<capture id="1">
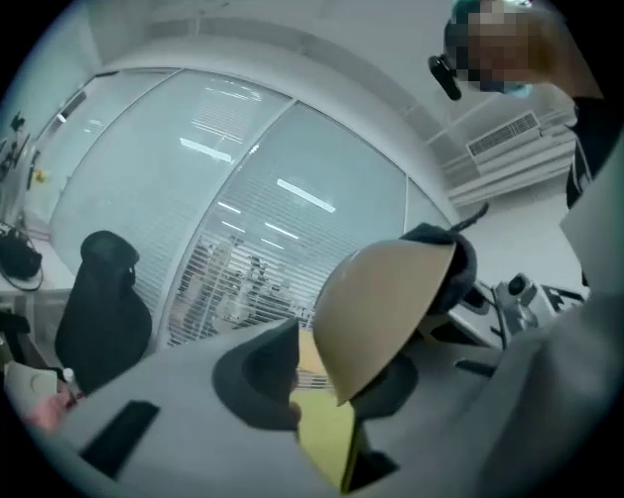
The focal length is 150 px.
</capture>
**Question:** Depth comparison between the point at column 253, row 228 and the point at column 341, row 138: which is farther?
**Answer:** point at column 341, row 138

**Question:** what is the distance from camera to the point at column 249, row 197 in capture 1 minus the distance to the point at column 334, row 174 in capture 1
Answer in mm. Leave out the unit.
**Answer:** -203

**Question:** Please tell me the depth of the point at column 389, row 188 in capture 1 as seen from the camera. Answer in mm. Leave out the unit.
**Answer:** 1005

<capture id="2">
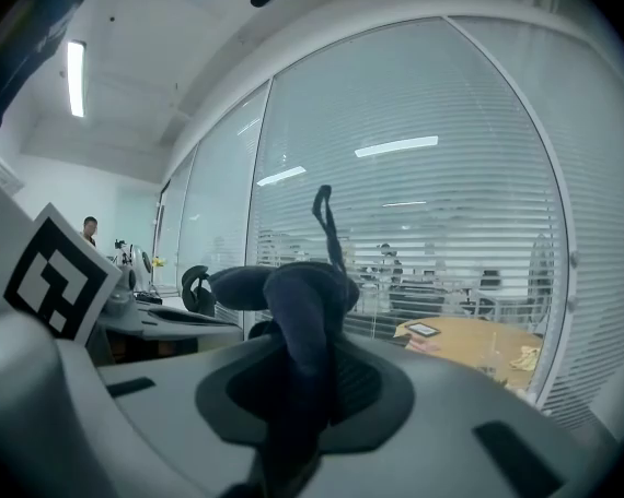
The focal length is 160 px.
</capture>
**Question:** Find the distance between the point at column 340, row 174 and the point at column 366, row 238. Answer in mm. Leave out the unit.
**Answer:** 226

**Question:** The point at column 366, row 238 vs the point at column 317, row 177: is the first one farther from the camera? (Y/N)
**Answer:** N

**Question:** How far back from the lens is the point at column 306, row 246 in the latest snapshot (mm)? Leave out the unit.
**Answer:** 554

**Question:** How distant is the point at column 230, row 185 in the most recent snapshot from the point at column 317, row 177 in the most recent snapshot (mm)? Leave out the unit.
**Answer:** 572

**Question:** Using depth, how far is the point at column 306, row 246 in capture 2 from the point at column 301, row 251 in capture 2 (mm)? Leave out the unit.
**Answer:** 29

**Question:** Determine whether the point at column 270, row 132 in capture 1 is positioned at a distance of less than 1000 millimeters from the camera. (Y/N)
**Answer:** Y

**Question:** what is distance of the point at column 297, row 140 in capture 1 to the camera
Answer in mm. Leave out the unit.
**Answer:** 762

